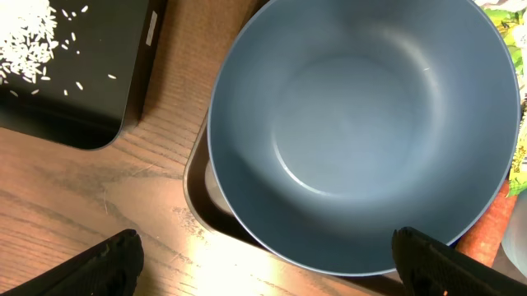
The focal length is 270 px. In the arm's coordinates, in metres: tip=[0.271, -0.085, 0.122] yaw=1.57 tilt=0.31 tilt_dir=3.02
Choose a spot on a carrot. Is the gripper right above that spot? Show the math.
Carrot: at (478, 245)
Spot straight below the gripper: (258, 169)
Gap right in the picture ~ 0.179 m
Gap up in the picture ~ -0.060 m
Picture right, in the arm's axes = (cos(yaw), sin(yaw)) = (cos(1.57), sin(1.57)) = (0.001, 1.000)
Picture up, in the arm's axes = (-sin(yaw), cos(yaw)) = (-1.000, 0.001)
Move = gap right * picture right + gap up * picture up = 0.179 * (0.001, 1.000) + (-0.060) * (-1.000, 0.001) = (0.060, 0.179) m
Goal = tip + move = (0.271, -0.085) + (0.060, 0.179) = (0.331, 0.094) m
Length of the move = sqrt(0.060**2 + 0.179**2) = 0.189 m
Lined up (within 0.02 m)? 0.189 >= 0.02, so no
